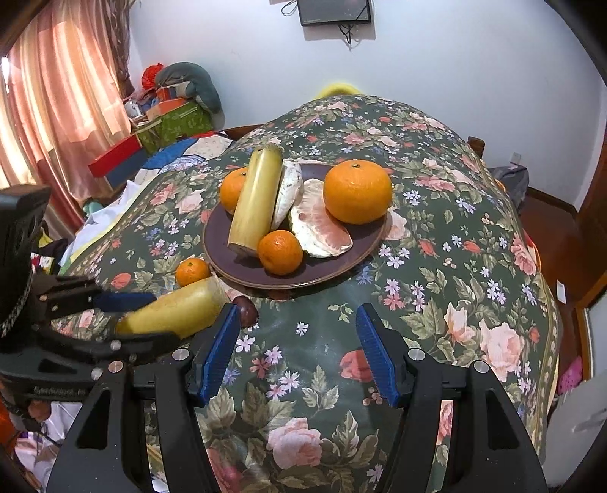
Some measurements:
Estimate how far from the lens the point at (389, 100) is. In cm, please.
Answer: I'd say 54.0 cm.
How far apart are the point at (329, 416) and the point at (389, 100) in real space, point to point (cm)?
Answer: It comes to 73.1 cm.
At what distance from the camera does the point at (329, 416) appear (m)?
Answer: Somewhere near 0.120 m.
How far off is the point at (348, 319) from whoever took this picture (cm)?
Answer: The point at (348, 319) sits about 16.6 cm away.
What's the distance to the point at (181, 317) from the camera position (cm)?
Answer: Estimated at 15.5 cm.
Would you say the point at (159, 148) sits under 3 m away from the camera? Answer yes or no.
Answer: yes
